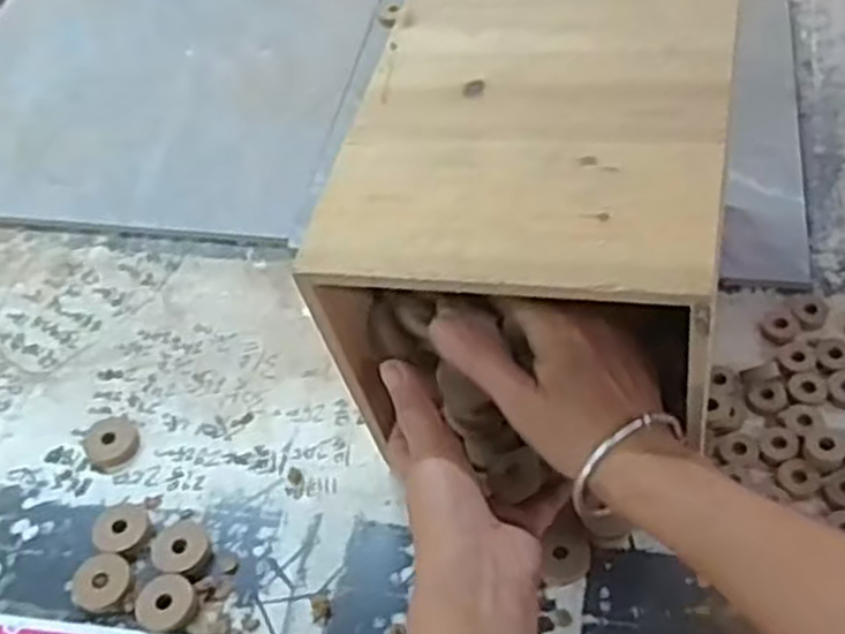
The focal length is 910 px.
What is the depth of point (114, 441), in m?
0.622
